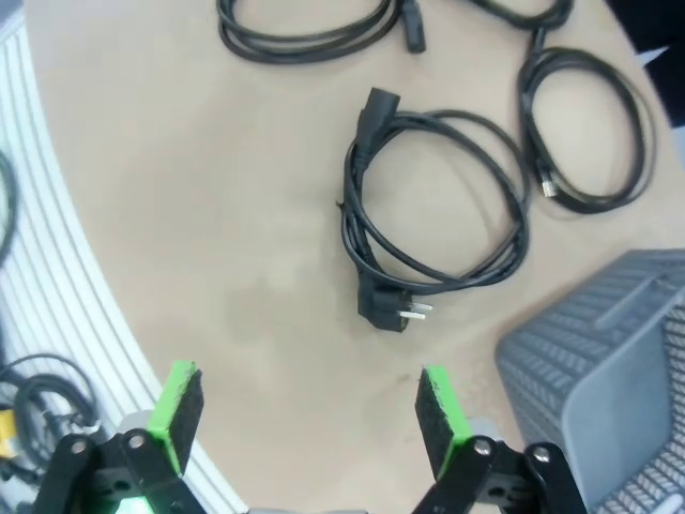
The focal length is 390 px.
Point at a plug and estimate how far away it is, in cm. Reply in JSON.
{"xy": [389, 307], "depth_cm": 27.3}
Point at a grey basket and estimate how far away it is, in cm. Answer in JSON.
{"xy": [593, 369], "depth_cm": 18.9}
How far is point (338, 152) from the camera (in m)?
0.295
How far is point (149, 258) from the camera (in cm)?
29.4
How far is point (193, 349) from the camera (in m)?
0.302
